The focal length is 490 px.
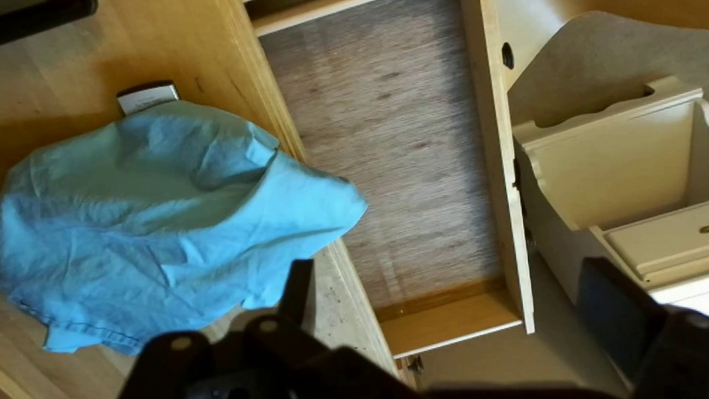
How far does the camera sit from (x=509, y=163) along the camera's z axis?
565 millimetres

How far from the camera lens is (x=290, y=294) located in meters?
0.131

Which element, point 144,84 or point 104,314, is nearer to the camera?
point 144,84

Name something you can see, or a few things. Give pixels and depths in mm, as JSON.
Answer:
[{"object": "open drawer", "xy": [387, 136], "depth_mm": 627}, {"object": "remote", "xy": [149, 96], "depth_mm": 434}, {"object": "crumpled blue cloth", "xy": [159, 215], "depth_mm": 438}]

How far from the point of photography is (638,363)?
12.6 cm

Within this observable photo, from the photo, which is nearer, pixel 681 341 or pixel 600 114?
pixel 681 341

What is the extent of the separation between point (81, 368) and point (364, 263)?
40.4 cm

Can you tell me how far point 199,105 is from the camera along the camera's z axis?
0.438 metres

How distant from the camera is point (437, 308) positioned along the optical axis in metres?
0.761

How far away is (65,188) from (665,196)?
1349 millimetres

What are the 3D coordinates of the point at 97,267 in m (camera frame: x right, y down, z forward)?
(-0.258, 0.068, 0.493)

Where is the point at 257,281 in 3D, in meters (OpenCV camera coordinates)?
(-0.099, 0.083, 0.495)

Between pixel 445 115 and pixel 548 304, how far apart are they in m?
0.722

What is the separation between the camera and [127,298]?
1.673ft

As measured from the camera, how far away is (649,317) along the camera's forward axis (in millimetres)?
124

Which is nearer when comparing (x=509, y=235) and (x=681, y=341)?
(x=681, y=341)

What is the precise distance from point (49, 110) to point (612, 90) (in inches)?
48.16

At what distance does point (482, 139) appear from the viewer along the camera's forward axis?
637 millimetres
